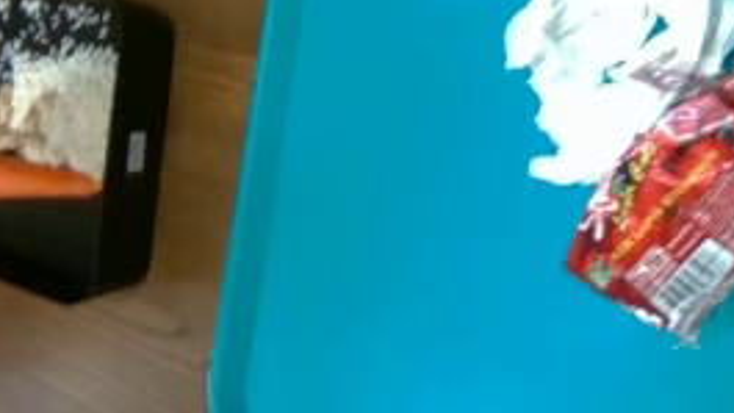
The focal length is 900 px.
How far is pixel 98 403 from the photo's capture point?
0.596 metres

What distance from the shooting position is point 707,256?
321 mm

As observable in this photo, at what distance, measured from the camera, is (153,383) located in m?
0.564

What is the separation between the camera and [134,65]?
0.521 m

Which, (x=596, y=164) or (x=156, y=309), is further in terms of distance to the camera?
(x=156, y=309)

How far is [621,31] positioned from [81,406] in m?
0.433

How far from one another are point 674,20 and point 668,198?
6.7 centimetres

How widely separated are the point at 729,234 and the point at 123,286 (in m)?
0.365

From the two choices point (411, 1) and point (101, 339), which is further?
point (101, 339)

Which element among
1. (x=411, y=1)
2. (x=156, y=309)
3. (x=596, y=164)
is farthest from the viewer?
(x=156, y=309)

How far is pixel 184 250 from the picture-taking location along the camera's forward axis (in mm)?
545

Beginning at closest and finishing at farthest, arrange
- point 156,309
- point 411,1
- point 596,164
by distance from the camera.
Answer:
point 596,164 < point 411,1 < point 156,309

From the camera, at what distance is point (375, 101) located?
45.3cm

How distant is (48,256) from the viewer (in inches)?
24.38

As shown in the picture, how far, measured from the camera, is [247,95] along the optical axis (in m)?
0.512

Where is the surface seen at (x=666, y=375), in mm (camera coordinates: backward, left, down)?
(-364, -126, 71)

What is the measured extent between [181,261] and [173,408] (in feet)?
0.291

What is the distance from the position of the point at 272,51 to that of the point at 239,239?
102 mm

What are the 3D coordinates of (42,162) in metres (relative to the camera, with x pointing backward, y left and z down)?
(-0.597, 0.203, -0.028)

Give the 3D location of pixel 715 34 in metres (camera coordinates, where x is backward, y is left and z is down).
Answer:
(-0.333, -0.135, -0.066)

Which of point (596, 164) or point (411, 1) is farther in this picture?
point (411, 1)

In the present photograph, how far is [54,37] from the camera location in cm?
61.3

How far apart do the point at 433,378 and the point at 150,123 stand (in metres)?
0.231
